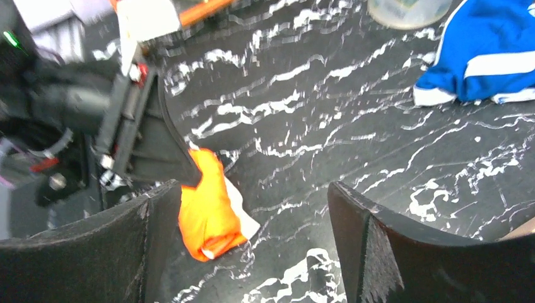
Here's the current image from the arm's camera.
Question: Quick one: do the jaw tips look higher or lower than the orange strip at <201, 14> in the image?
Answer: lower

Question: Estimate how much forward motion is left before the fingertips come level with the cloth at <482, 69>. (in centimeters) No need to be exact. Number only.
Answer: 16

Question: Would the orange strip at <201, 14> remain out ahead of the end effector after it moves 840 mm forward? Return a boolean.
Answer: false

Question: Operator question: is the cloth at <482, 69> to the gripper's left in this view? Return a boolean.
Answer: false

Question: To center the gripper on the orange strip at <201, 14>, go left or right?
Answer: left

